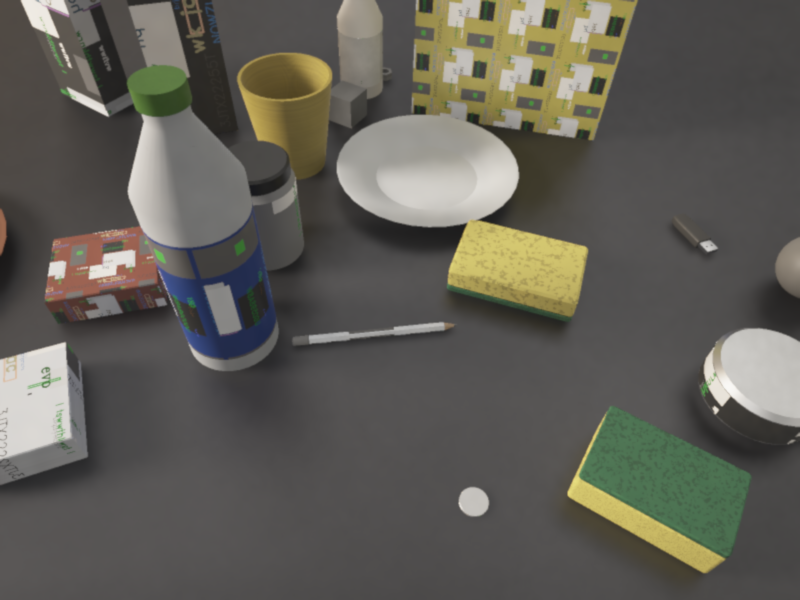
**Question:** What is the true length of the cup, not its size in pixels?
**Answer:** 11.9cm

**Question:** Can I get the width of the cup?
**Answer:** 7.5cm

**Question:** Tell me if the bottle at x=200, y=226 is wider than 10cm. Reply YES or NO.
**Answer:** NO

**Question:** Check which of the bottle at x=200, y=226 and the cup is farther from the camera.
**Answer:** The cup

